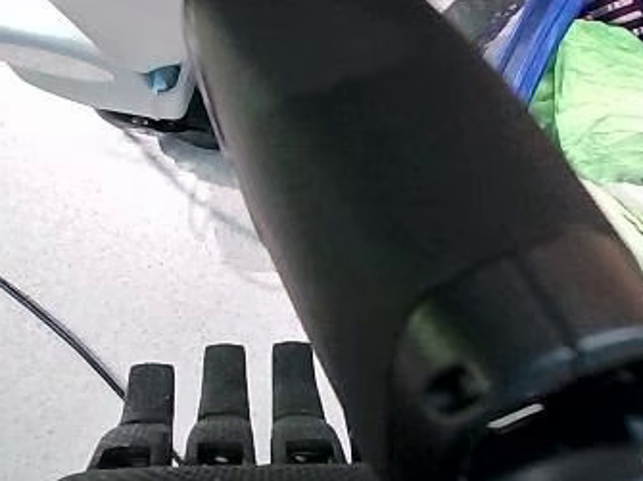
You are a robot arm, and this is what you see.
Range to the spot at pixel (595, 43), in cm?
35.3 cm.

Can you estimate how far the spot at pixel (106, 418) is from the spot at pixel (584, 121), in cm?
52.6 cm.

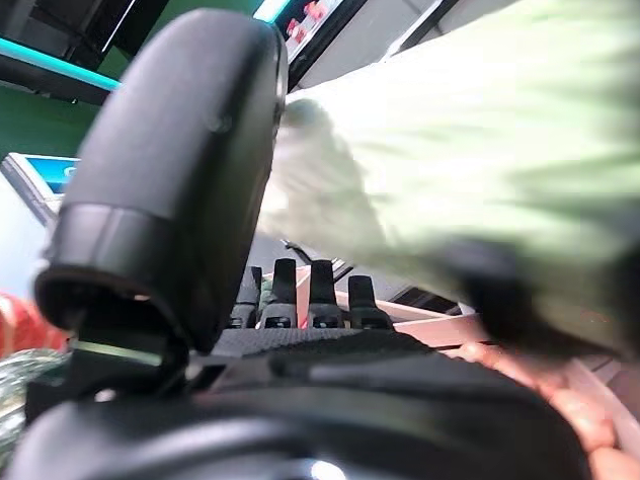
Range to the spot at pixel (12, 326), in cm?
31.3 cm.

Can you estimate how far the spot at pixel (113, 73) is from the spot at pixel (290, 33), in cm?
177.7 cm.

